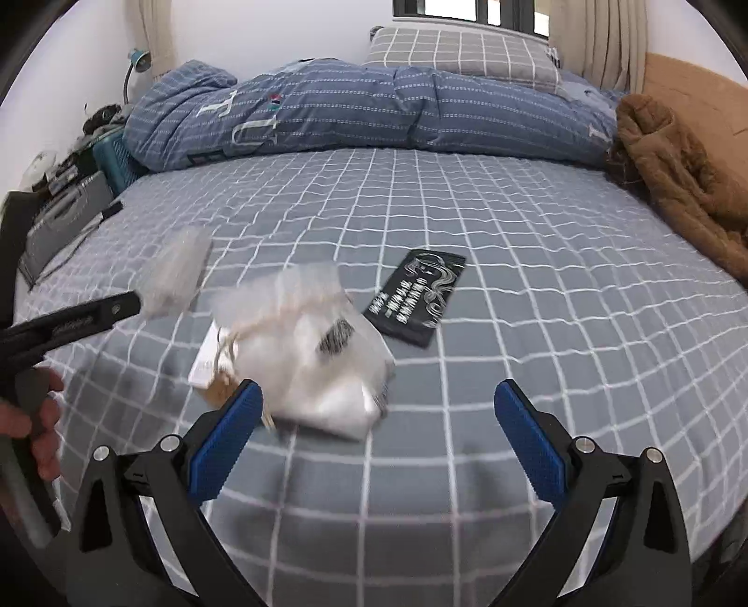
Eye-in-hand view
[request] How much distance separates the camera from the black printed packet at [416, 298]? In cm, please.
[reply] 24.3 centimetres
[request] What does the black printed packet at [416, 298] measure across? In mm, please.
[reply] 60 millimetres
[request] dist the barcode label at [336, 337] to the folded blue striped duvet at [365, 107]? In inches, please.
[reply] 24.5 inches
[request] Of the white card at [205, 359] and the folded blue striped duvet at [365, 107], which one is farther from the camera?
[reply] the folded blue striped duvet
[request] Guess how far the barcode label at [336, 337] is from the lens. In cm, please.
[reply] 15.8 centimetres
